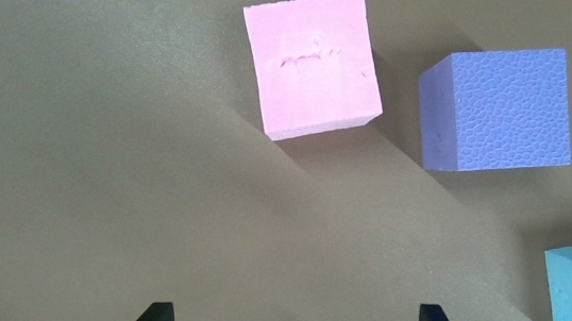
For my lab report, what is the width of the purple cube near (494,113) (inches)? Approx. 3.1 inches
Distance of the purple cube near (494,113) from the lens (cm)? Approx. 20.8 centimetres
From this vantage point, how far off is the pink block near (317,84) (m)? Approx. 0.203 metres
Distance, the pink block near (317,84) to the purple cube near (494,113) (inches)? Approx. 3.6 inches
